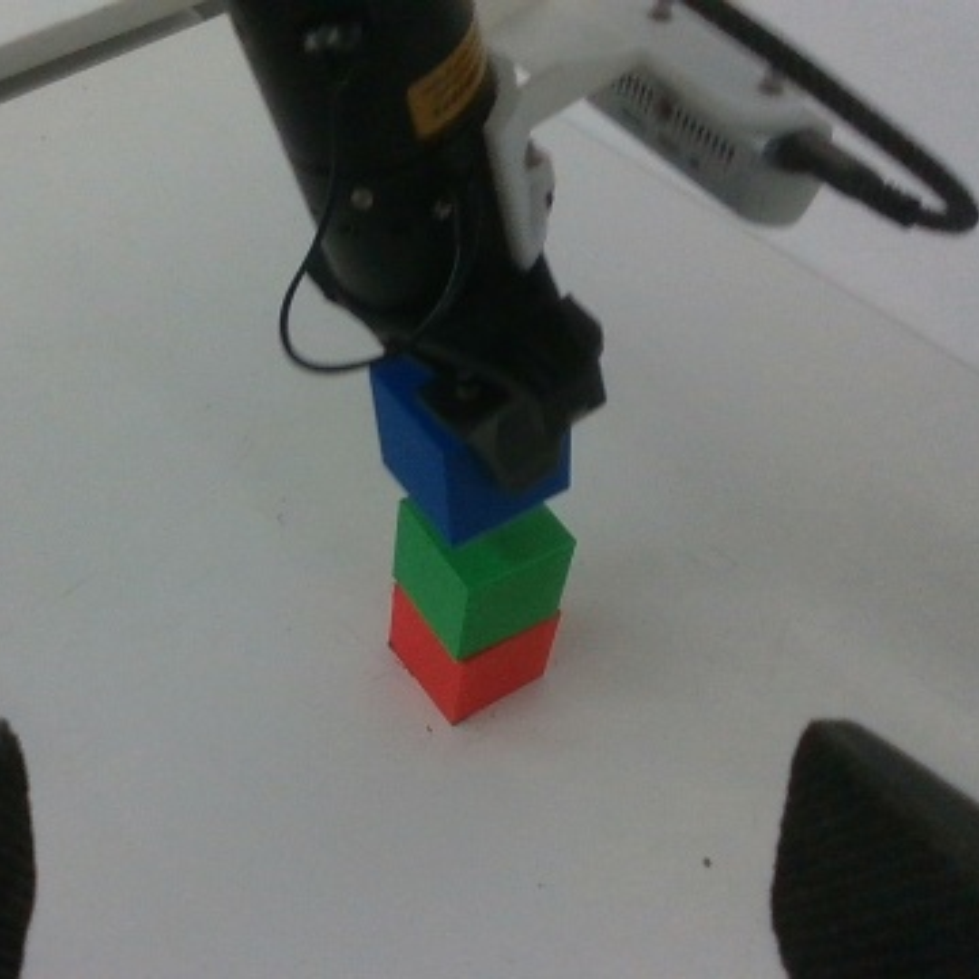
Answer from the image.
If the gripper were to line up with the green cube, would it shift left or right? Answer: Right.
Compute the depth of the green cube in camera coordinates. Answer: 461 millimeters.
